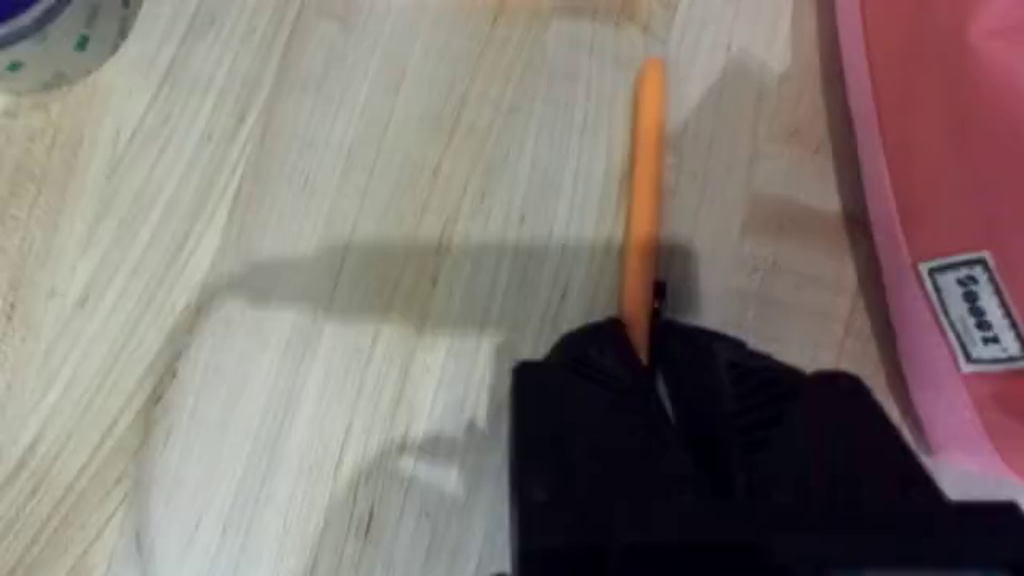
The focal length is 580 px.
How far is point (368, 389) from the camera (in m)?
0.209
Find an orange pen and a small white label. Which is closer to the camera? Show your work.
Orange pen: pixel (648, 120), depth ≈ 21.1 cm
Small white label: pixel (968, 298), depth ≈ 17.5 cm
Compare the depths: 17.5 < 21.1
Closer to the camera: small white label
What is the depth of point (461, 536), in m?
0.205
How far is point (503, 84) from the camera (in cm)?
21.9
